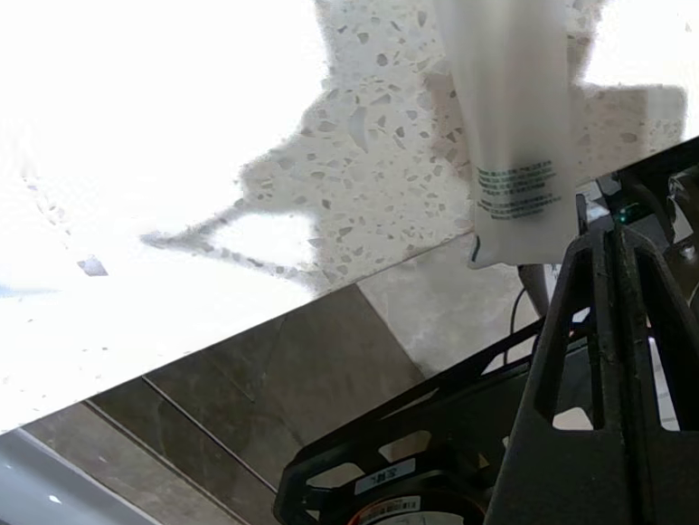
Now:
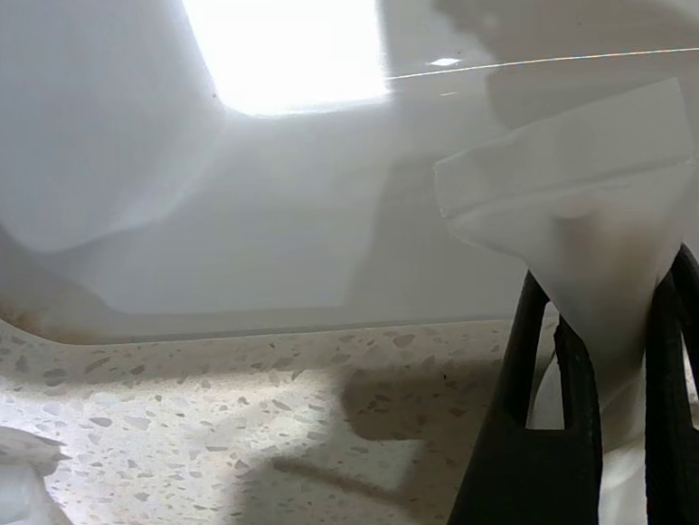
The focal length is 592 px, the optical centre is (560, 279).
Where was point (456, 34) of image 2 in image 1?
out of view
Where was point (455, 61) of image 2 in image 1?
out of view
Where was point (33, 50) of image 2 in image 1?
out of view
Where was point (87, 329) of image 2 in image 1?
out of view
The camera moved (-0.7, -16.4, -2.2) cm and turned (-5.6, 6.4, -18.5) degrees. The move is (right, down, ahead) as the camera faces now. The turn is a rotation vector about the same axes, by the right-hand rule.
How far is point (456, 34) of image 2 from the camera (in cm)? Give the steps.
Same point in image 1: out of view, so can't triangulate
Depth by eye ≈ 20.2 cm
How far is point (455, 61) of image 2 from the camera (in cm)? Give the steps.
Same point in image 1: out of view, so can't triangulate
Depth by eye ≈ 20.7 cm
